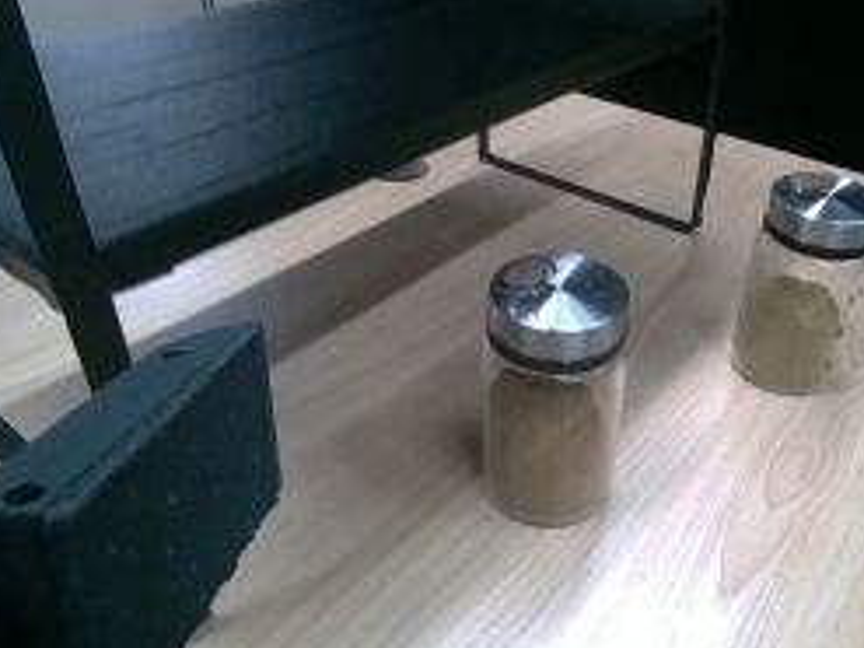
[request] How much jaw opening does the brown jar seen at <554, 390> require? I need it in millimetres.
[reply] 70 millimetres
